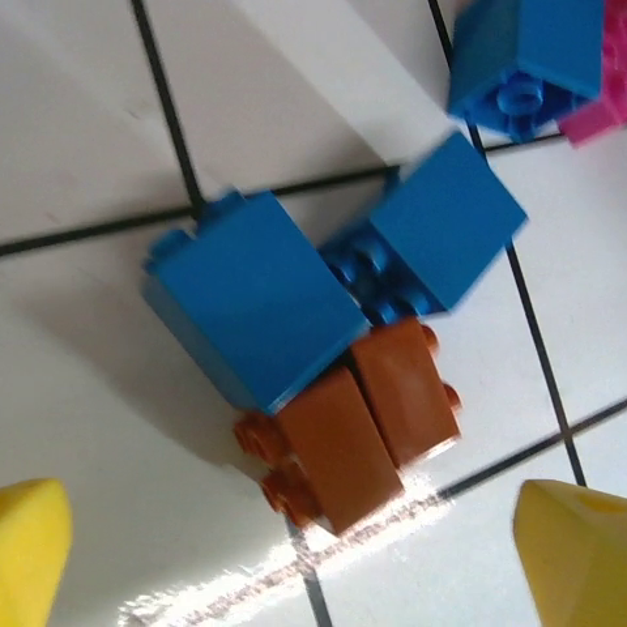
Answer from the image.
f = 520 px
1. Measuring how far the blue lego at (527, 55) is from the blue brick at (419, 247), with the tape's end hooked on the blue lego at (527, 55), which way does the tape run across the photo: right or left?
A. right
B. left
B
2. Suppose a light puff of air blows the orange-brown brick at (413, 405) slightly toward the camera's right. Do the orange-brown brick at (413, 405) and the blue lego at (527, 55) end up closer together or further apart?
A. further apart
B. closer together
B
3. If the blue brick at (419, 247) were pushed sideways toward the image's middle, would it go right or left?
A. left
B. right
A
